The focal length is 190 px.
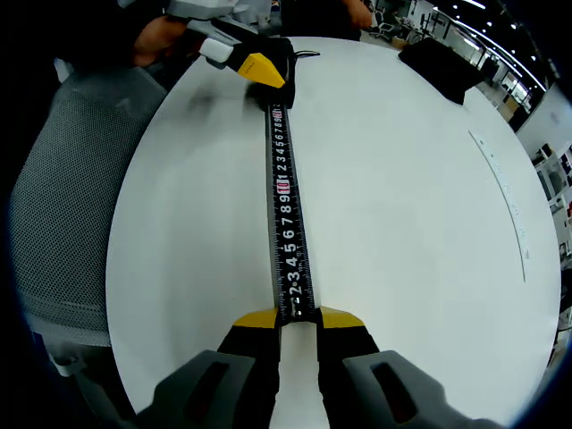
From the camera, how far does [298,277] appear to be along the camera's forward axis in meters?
0.124

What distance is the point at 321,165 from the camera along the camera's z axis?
0.562ft

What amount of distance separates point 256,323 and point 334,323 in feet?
0.131

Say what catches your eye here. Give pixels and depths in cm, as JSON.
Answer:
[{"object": "case", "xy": [287, 77], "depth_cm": 16.5}, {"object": "blade", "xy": [286, 215], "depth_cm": 14.2}]

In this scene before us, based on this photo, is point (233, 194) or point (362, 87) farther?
point (362, 87)

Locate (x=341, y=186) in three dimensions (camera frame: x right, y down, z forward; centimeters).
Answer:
(4.4, -3.0, 16.3)

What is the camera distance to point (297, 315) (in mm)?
112

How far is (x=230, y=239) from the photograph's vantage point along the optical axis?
5.75 inches

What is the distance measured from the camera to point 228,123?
198 millimetres

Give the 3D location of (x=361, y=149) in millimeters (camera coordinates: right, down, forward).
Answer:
(72, -73, 180)

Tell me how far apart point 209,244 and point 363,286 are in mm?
126

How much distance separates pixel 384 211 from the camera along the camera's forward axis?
0.154 m

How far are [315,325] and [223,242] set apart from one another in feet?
0.310

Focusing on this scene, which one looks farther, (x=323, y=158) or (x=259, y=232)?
(x=323, y=158)

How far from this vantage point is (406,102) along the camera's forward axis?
22.6 centimetres

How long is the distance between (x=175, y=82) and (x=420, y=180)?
1.597 ft

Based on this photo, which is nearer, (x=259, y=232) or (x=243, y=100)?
(x=259, y=232)

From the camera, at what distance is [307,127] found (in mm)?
191
